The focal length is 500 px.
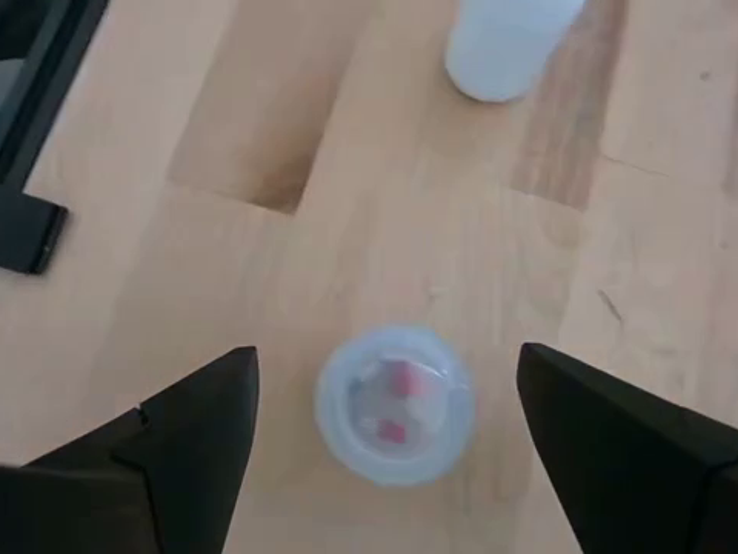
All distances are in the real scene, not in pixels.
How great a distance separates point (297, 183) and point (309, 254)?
0.082ft

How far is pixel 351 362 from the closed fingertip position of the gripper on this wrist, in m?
0.042

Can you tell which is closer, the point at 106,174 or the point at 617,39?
the point at 106,174

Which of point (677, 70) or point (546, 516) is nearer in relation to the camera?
point (546, 516)

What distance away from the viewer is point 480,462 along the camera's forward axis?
0.151 meters

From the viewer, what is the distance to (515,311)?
0.531 ft

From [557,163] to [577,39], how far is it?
0.051 meters

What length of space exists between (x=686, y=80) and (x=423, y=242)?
11.5 cm

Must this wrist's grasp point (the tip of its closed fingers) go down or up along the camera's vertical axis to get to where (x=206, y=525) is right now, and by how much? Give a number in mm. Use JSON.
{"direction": "down", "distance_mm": 20}

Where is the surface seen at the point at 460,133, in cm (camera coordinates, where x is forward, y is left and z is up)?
(17.4, -3.1, 5.0)

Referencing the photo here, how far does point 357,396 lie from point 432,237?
57mm

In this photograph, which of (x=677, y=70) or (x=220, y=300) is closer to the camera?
(x=220, y=300)

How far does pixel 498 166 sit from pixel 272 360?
10.0 cm

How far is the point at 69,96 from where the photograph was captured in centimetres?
16.6

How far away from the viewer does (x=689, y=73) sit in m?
0.185

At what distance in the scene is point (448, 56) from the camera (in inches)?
6.83

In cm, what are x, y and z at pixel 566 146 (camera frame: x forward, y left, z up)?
(17.5, -6.8, 4.5)

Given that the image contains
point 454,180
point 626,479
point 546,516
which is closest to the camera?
point 626,479

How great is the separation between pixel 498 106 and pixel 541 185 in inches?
1.25

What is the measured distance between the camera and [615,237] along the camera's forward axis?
0.556ft

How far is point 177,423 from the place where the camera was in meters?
0.067

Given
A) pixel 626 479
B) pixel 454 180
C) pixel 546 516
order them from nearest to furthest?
pixel 626 479 < pixel 546 516 < pixel 454 180

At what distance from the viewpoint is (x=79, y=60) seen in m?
0.168

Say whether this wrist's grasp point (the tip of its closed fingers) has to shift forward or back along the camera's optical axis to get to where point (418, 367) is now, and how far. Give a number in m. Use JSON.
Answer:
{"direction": "forward", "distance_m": 0.043}

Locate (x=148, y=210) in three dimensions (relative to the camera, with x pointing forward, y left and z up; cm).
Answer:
(16.0, 7.3, 2.2)

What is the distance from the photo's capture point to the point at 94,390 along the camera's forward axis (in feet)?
0.484

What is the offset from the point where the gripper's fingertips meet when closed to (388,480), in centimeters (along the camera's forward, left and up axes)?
(3.8, -0.2, -4.2)
